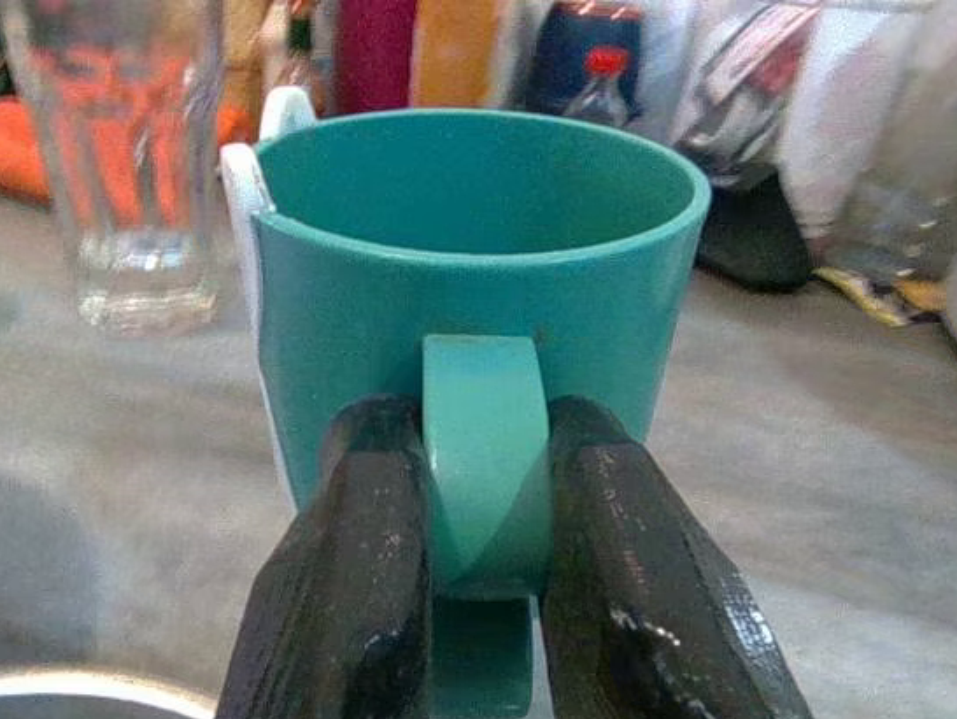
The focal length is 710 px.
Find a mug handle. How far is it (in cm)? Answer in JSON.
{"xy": [482, 460], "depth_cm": 7.8}
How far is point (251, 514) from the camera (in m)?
0.221
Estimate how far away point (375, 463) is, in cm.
7.3
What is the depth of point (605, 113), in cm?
45.7
